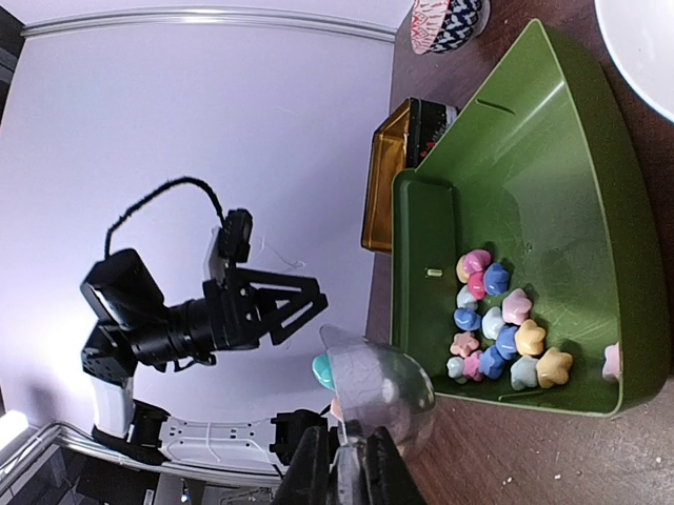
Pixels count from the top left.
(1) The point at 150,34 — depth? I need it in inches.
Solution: 24.1 inches, roughly.
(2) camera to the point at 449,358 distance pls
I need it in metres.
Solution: Roughly 0.276 metres.
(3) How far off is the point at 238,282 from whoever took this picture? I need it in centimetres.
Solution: It's 28.7 centimetres away.
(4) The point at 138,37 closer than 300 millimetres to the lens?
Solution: No
